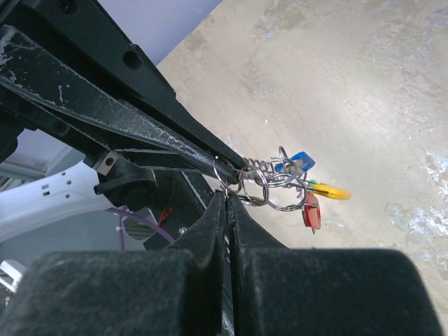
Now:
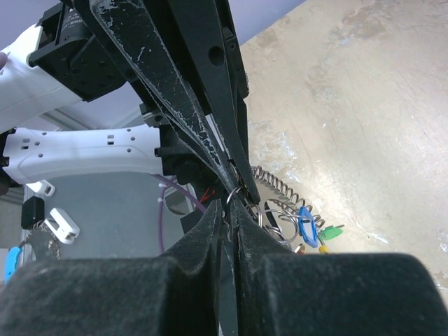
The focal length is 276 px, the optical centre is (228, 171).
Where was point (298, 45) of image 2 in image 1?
[227, 44]
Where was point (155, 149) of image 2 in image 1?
[95, 187]
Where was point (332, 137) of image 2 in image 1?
[276, 132]
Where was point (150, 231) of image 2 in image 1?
hidden
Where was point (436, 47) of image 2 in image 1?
[353, 30]
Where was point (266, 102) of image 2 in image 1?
[206, 107]
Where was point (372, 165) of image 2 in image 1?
[317, 154]
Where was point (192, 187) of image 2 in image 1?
[149, 209]
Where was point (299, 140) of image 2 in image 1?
[245, 140]
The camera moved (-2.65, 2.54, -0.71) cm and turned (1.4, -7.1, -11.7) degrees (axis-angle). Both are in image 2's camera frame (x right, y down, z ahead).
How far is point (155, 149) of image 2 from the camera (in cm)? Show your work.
In image 1: (95, 187)
Lens distortion: small
Corrected for the turn = (95, 187) rotated by (-1.4, 7.1, 11.7) degrees = (134, 170)
Parallax in x = 134 - 155 = -21 px
Pixels from centre = 134 - 228 = -94 px
Depth = (focal length * move right - pixels from centre * move ahead) / parallax = (276 * (-2.65) - (-94) * (-0.71)) / (-21) = (-731.4 - 66.74) / (-21) = -798.14 / (-21) = 38.0 cm
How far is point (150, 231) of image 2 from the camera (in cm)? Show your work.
In image 1: hidden, so can't triangulate
Estimated depth: about 53.2 cm
